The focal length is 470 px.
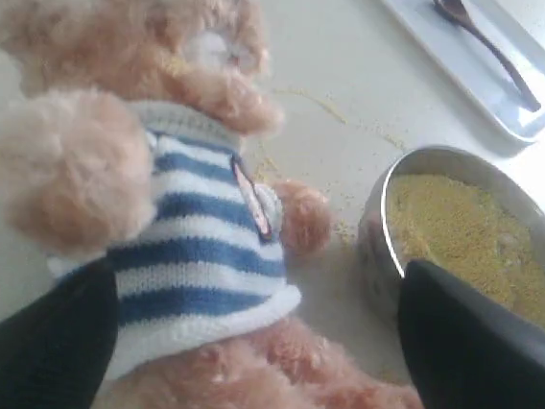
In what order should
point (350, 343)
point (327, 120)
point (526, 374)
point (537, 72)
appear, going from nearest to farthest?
point (526, 374), point (350, 343), point (327, 120), point (537, 72)

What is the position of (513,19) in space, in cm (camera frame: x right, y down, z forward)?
(29.3, -22.5, 58.1)

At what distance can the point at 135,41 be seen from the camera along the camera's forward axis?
0.193 meters

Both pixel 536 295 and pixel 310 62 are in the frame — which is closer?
pixel 536 295

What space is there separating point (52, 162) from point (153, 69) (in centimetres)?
7.4

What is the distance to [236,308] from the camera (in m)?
0.165

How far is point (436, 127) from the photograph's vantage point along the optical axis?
429 mm

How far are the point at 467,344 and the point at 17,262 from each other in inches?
8.71

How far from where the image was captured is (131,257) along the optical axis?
15.6cm

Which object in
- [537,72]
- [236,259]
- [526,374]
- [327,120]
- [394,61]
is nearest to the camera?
[526,374]

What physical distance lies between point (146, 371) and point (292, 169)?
20.8cm

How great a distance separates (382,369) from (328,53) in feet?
0.884

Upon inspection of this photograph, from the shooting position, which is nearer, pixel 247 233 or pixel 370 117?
pixel 247 233

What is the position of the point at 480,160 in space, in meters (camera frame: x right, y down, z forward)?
(0.143, -0.030, 0.330)

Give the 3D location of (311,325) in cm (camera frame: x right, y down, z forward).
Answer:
(2.3, 7.2, 28.3)

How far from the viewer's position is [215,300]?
6.23 inches

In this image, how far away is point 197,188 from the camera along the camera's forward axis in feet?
0.556

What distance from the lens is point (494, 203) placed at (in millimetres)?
334

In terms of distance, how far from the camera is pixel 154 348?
0.485 ft

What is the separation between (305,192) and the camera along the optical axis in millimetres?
308

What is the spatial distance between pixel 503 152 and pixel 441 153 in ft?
0.546

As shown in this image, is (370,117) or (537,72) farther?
(537,72)

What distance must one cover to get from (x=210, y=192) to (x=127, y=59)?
6.8 cm
